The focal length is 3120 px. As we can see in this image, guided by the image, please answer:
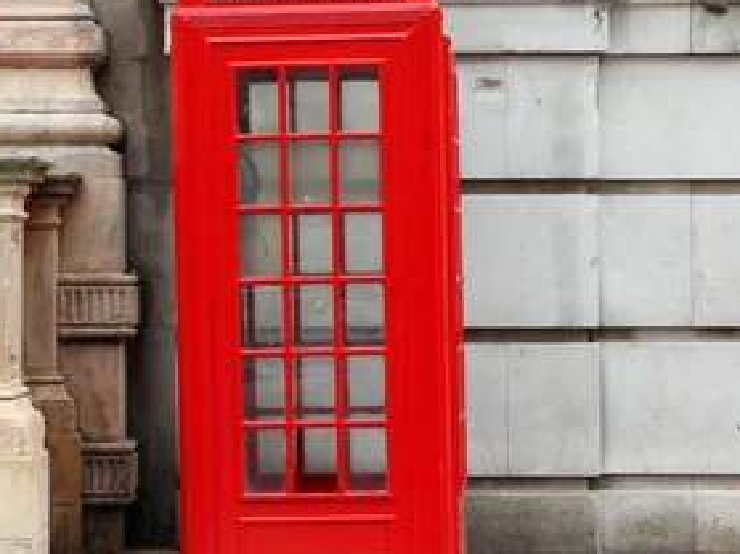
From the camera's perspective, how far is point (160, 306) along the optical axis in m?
12.6

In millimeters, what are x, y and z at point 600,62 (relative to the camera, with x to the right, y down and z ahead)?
(925, -862, 12540)

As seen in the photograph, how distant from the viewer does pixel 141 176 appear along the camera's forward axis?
12.6 meters

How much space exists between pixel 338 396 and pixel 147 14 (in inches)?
88.9

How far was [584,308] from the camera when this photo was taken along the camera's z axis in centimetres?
1250

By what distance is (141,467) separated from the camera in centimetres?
1257

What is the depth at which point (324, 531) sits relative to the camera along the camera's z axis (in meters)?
11.1

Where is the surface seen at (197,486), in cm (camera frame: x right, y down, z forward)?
(-61, 74, 1108)

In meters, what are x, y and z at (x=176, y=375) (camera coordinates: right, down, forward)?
(-0.77, 0.39, 12.33)

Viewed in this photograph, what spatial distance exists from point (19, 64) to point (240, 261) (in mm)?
1754

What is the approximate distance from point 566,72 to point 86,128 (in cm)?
192

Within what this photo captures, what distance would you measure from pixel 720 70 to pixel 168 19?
223 centimetres

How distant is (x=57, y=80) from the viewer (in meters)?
12.3

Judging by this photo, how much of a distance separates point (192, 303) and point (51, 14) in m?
1.82

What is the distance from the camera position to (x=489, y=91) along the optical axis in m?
12.4

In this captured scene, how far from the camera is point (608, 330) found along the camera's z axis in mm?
12593

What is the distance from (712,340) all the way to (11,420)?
3245 millimetres

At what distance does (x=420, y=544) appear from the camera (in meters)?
11.1
